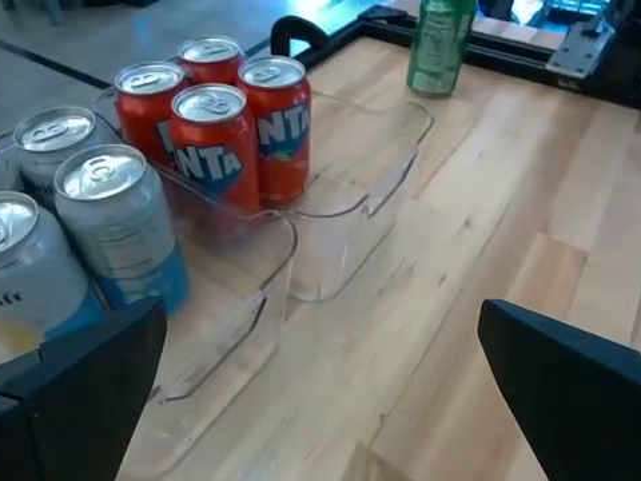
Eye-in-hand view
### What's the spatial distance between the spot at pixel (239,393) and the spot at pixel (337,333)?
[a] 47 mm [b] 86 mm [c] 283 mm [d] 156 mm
[b]

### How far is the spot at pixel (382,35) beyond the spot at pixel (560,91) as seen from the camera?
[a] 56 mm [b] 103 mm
[b]

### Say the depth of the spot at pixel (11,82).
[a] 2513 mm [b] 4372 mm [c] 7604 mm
[a]

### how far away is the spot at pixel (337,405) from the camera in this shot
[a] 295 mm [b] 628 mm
[a]

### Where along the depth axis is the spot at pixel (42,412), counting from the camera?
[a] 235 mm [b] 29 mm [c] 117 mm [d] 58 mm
[d]

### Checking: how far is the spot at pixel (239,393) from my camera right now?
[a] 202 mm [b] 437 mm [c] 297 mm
[c]

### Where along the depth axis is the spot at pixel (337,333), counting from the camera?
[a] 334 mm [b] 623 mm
[a]

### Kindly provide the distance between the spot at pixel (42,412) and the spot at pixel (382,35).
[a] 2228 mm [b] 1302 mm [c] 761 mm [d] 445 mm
[c]

